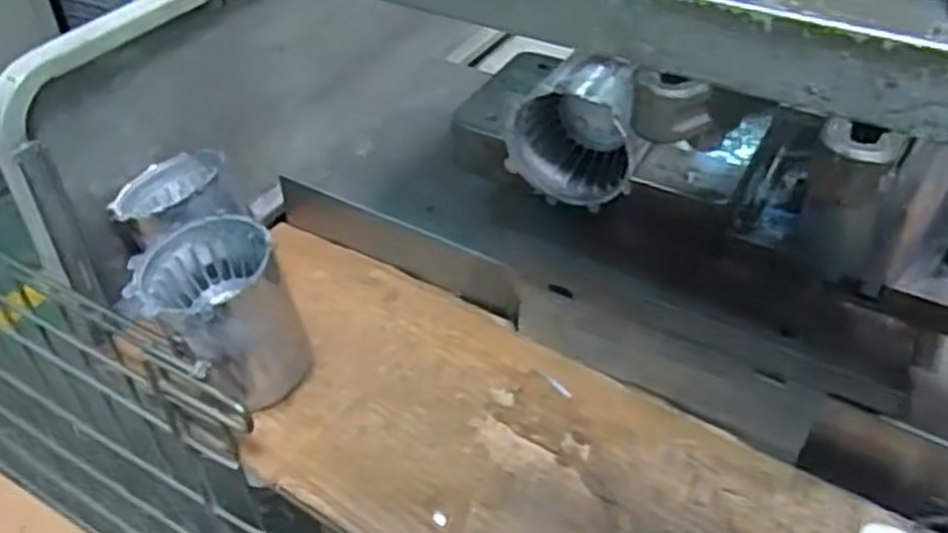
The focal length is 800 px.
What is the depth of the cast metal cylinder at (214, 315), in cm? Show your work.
Opposite edges: (153, 245), (311, 369)
True size ~ 14.6 cm
Size in the image = sqrt((311 - 153)**2 + (369 - 245)**2) = 201 px
Depth = focal length * true size / size in the image = 800 * 14.6 / 201 = 58.1 cm
